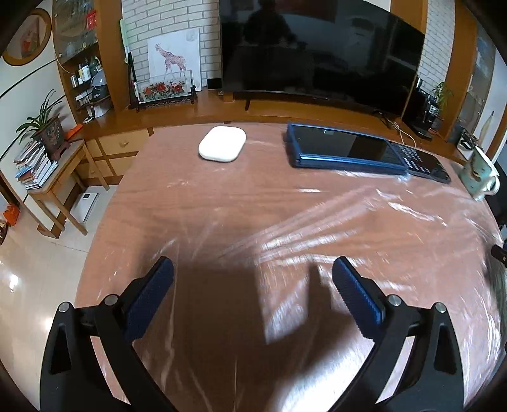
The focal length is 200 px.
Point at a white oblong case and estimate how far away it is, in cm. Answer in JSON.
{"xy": [222, 148], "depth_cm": 19.7}
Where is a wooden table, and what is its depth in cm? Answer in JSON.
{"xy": [222, 203], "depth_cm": 16.7}
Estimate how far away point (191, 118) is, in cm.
90.4
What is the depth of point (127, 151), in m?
1.045
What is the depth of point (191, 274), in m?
0.128
